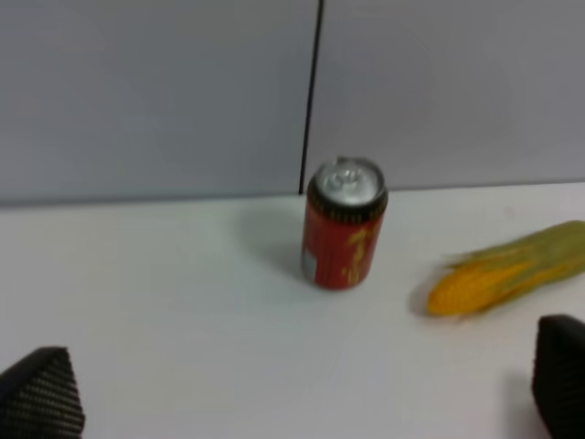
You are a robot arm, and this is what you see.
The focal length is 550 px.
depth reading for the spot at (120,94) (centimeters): 44
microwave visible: no
